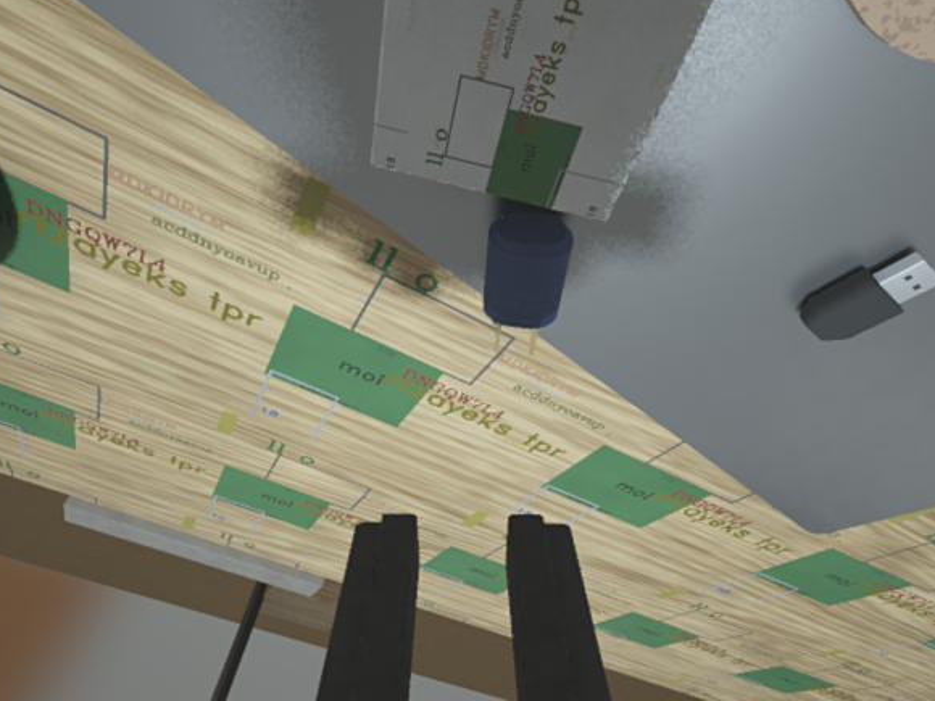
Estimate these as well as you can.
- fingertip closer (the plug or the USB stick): The plug
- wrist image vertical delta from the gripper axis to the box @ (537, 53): Up: 3.8 inches
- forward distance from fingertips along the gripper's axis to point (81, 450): 6.3 inches
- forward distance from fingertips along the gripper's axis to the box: 1.6 inches
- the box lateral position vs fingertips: Right: 0.6 inches
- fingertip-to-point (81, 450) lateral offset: Left: 9.3 inches
